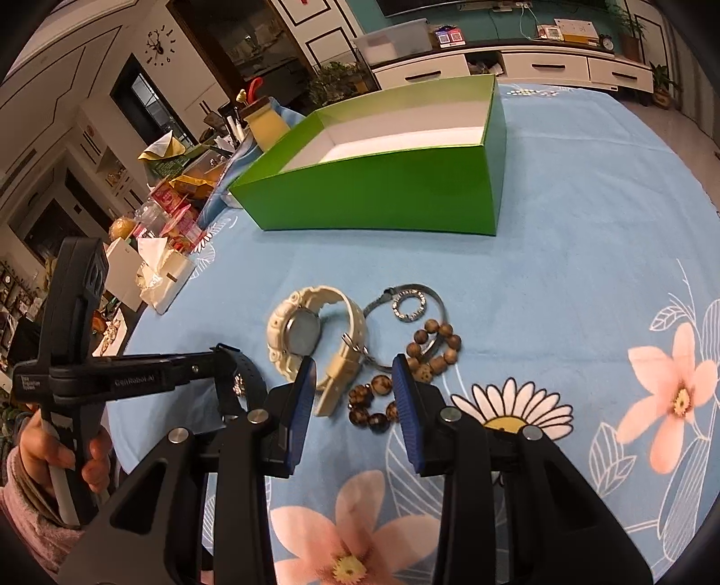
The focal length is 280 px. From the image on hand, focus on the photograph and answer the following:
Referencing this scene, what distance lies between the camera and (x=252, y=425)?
0.072 metres

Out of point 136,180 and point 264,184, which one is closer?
point 264,184

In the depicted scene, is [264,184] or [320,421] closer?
[320,421]

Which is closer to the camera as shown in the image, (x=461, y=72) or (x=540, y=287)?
(x=540, y=287)

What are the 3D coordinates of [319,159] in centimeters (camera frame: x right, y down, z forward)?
(-5.6, -20.3, 38.8)

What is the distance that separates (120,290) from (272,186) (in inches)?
16.03

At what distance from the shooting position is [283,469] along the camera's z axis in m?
0.065

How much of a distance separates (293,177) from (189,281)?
0.243 metres

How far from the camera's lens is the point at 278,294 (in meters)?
0.243

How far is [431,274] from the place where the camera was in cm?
18.6

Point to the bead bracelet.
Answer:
(383,405)

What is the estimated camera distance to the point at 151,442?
201 mm

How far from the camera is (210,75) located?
1.726 meters

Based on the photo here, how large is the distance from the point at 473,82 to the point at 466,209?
0.203m

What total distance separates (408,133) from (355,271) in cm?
24.4

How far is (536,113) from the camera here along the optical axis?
0.259 m

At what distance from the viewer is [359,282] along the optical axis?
0.209m

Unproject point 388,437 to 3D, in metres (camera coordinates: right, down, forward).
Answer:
(0.017, 0.077, 0.133)
